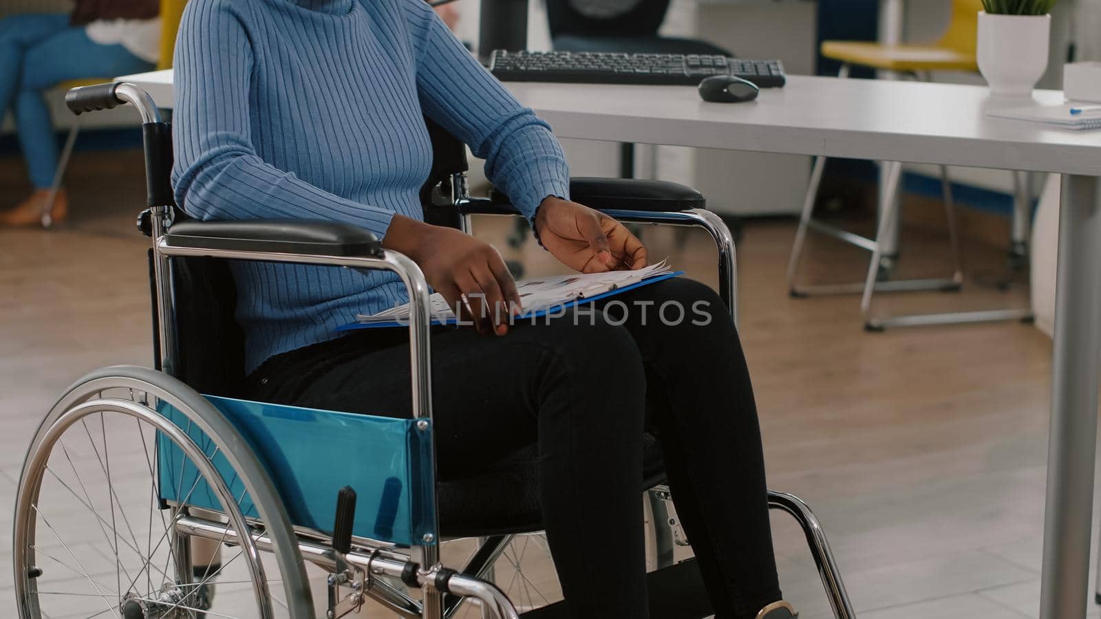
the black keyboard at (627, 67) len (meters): 0.45
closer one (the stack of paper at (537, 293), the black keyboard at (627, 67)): stack of paper
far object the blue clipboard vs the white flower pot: white flower pot
